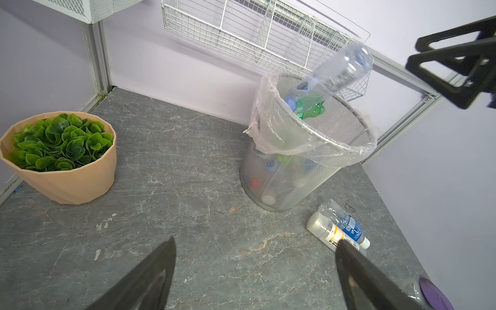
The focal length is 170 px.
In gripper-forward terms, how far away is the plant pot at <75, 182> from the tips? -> 0.179 m
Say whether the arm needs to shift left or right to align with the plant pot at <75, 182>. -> left
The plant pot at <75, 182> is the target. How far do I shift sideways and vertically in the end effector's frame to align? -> 0.288 m to the left and 0.083 m down
